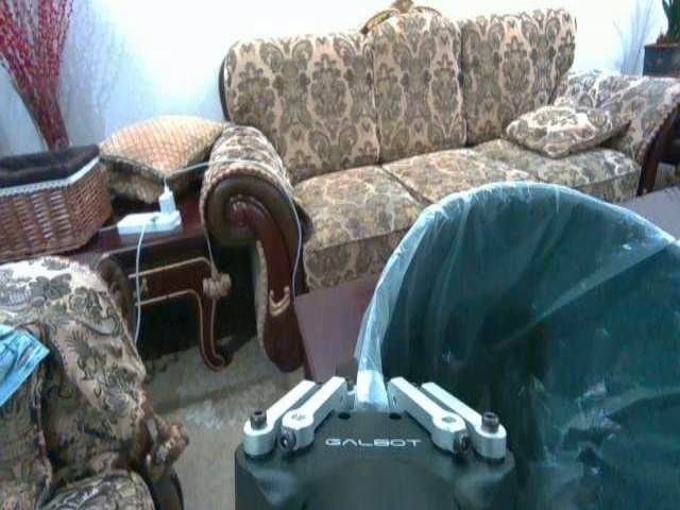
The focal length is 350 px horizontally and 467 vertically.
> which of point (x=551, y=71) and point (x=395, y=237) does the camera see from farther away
Point (x=551, y=71)
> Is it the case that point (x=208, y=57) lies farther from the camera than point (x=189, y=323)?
Yes
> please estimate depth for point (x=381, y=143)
1.88 m
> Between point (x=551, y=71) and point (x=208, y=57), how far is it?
1.97 m
